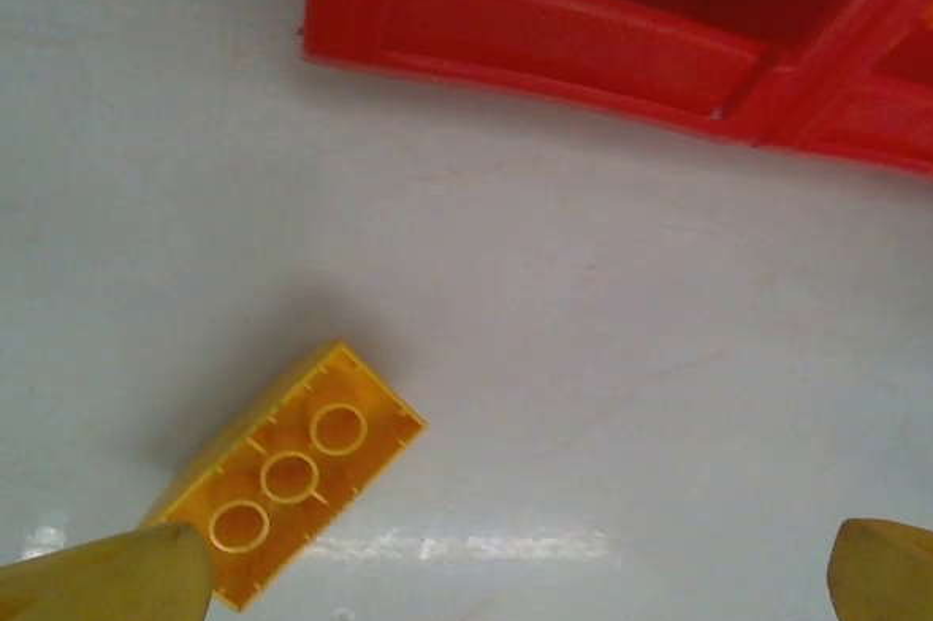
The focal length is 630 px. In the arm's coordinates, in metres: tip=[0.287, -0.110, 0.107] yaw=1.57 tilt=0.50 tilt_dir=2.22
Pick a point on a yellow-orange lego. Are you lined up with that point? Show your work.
Yellow-orange lego: at (325, 430)
Spot straight below the gripper: (409, 425)
Gap right in the image ~ -0.020 m
Gap up in the image ~ 0.000 m
Image right, in the arm's axes = (cos(yaw), sin(yaw)) = (cos(1.57), sin(1.57)) = (0.001, 1.000)
Image up, in the arm's axes = (-sin(yaw), cos(yaw)) = (-1.000, 0.001)
Move = gap right * image right + gap up * image up = -0.020 * (0.001, 1.000) + 0.000 * (-1.000, 0.001) = (0.000, -0.020) m
Target = tip + move = (0.287, -0.110) + (0.000, -0.020) = (0.287, -0.130) m
Length of the move = sqrt(0.000**2 + (-0.020)**2) = 0.02000 m
Lined up (within 0.02 m)? 0.02000 >= 0.02, so no
